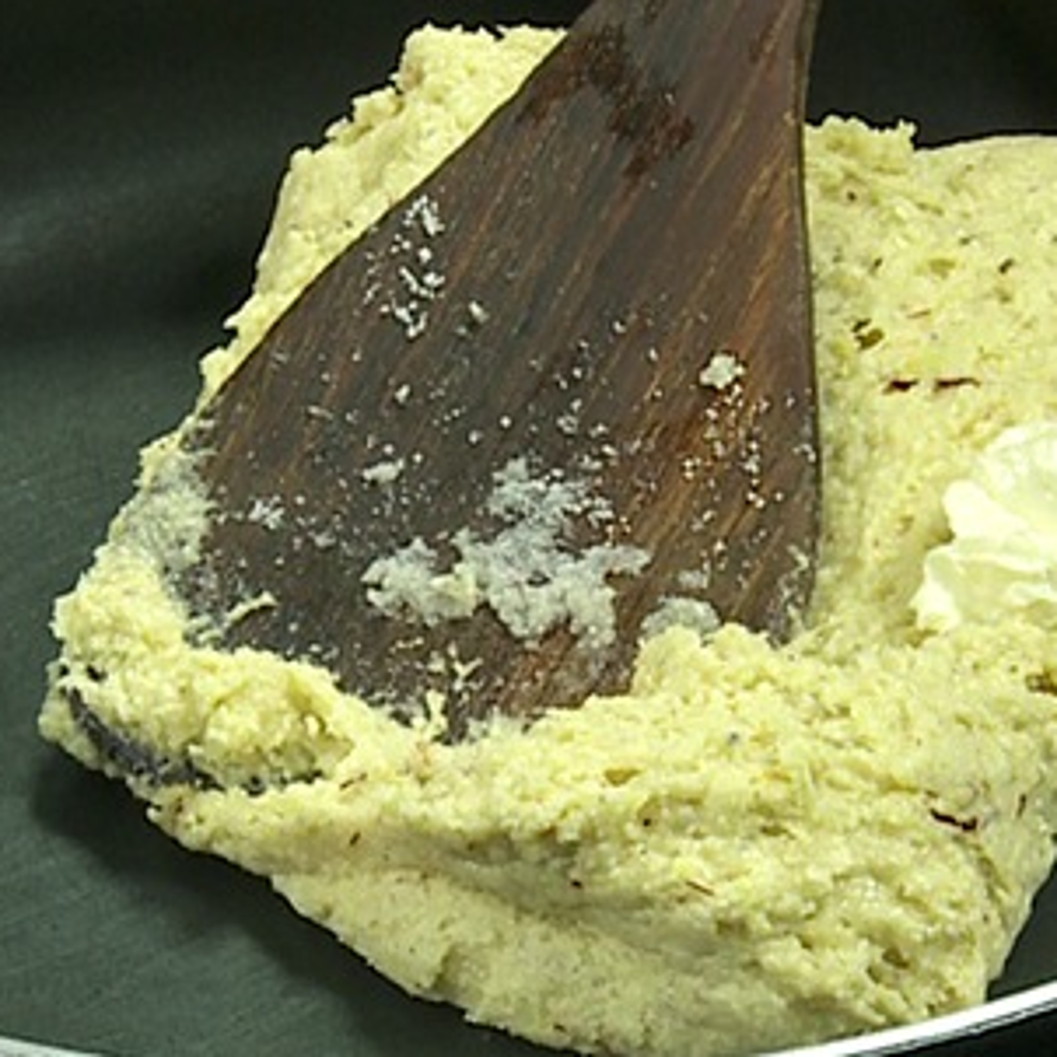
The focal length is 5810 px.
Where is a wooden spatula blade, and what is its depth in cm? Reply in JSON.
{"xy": [526, 414], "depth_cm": 58.5}
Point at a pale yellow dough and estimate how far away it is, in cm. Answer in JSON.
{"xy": [862, 712], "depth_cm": 54.2}
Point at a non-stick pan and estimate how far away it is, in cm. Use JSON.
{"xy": [113, 1041], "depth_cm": 55.2}
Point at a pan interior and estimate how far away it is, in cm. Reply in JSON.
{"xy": [36, 260], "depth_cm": 64.5}
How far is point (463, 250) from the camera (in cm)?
59.2
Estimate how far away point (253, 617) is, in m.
0.580
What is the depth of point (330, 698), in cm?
56.2
